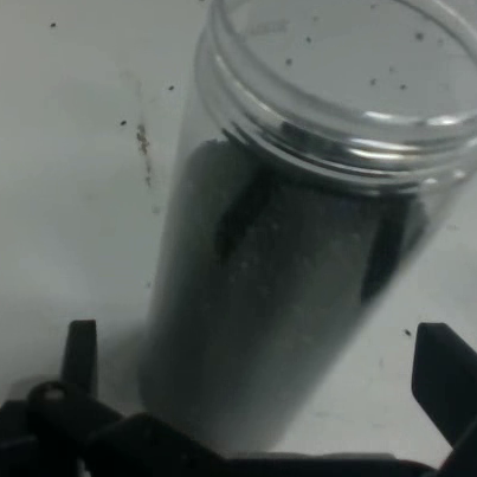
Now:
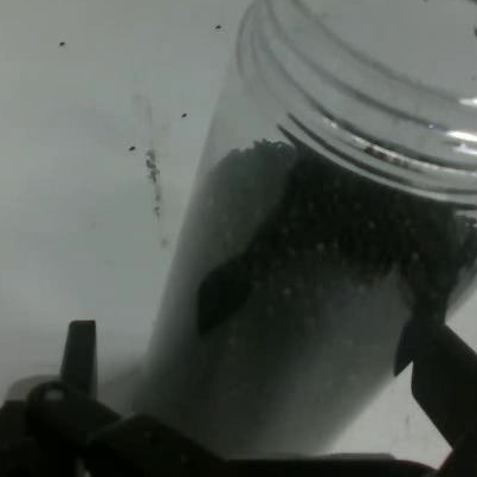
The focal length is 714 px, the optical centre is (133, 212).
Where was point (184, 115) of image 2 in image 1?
[171, 87]
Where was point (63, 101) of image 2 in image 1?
[56, 81]
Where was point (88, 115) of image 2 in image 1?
[80, 93]
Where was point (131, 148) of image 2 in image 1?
[123, 123]
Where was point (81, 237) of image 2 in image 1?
[78, 210]
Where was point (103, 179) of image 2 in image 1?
[97, 154]
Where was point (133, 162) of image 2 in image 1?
[124, 137]
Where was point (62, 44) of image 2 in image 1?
[52, 25]
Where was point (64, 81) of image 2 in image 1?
[57, 61]
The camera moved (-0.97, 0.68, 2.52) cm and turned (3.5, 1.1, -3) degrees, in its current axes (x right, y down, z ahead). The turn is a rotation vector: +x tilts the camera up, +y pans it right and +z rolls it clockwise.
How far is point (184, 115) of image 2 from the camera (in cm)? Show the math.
Same point in image 1: (171, 87)
Lens distortion: small
Corrected for the turn = (171, 87) rotated by (-3.5, -1.1, 3) degrees = (162, 133)
Shift in x = 162 - 184 = -22 px
Pixels from centre = 162 - 133 = 29 px
Depth = (focal length · move right - pixels from centre · move ahead) / shift = (714 · (-0.97) - 29 · 2.52) / (-22) = (-692.58 - 73.08) / (-22) = -765.66 / (-22) = 34.8 cm
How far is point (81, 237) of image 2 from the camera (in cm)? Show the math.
Same point in image 1: (78, 210)
Lens distortion: small
Corrected for the turn = (78, 210) rotated by (-3.5, -1.1, 3) degrees = (63, 250)
Shift in x = 63 - 81 = -18 px
Pixels from centre = 63 - 133 = -70 px
Depth = (focal length · move right - pixels from centre · move ahead) / shift = (714 · (-0.97) - (-70) · 2.52) / (-18) = (-692.58 - (-176.4)) / (-18) = -516.18 / (-18) = 28.7 cm
